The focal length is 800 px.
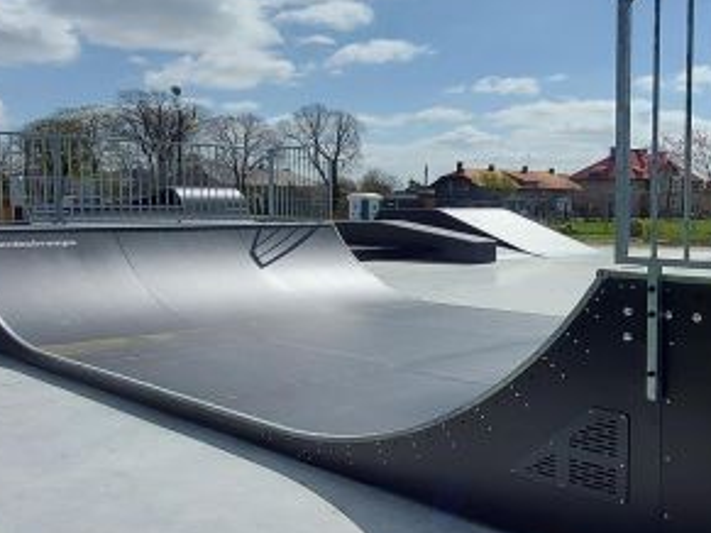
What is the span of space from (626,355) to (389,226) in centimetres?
1609

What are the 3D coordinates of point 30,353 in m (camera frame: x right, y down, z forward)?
(-2.53, 0.67, 6.50)

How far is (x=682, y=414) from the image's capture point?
2.53 m

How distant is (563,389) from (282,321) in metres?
4.92

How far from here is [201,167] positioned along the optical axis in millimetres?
12826

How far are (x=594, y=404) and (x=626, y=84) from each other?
1.15m

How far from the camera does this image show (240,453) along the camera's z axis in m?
4.26

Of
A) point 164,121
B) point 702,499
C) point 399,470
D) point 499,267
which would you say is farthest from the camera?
point 164,121

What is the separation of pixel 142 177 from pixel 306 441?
8.23 metres

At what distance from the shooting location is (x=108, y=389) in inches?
221

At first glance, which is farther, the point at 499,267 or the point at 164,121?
the point at 164,121

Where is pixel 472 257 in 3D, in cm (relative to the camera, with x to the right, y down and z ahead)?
(252, -20, 1687)

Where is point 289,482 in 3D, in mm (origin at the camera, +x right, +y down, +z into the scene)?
(-298, 1002, 3809)

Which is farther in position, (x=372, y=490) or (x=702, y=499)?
(x=372, y=490)

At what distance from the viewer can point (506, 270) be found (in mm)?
15135

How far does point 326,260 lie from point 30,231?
346 cm

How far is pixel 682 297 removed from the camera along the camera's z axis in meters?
2.53

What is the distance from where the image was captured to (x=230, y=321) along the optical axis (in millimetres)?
7732

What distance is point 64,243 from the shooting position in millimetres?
8344

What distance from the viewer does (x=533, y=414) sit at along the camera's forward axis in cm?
298

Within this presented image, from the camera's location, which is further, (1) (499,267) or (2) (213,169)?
(1) (499,267)

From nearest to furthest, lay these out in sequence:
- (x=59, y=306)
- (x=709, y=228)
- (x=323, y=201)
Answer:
(x=59, y=306) → (x=323, y=201) → (x=709, y=228)

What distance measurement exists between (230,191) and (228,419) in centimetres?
890
